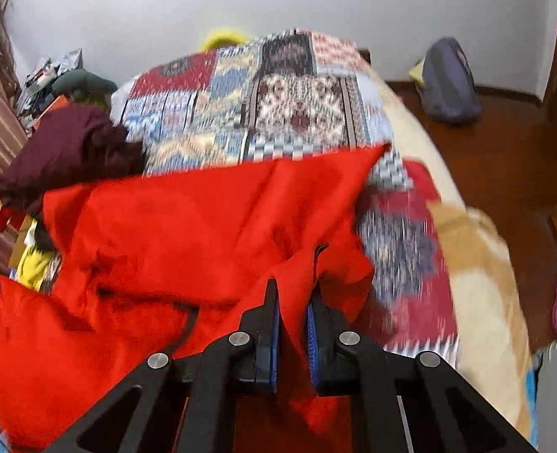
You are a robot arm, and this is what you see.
- At what distance from the camera does point (239, 115) appear?
a: 730 millimeters
b: 459 millimeters
c: 1162 millimeters
- b
- At what distance from the camera does point (234, 236) appear?
a: 277 millimeters
b: 818 millimeters
c: 476 millimeters
d: 1407 millimeters
- a
- At what distance from the camera does point (97, 61) appear?
a: 1930 millimeters
b: 1092 millimeters
- b
- At what distance from the camera does point (495, 218) appear?
a: 1114 millimeters
b: 2763 millimeters
c: 708 millimeters
d: 1755 millimeters
- c
- At what distance from the camera does point (353, 65) appear?
a: 498 millimeters
b: 307 millimeters
- a
- At what distance from the camera does point (418, 242) appear?
a: 345 millimeters
b: 243 millimeters
- b
- Let me check the distance from point (418, 242) to point (495, 218).
a: 224 millimeters
b: 425 millimeters
c: 805 millimeters
- c
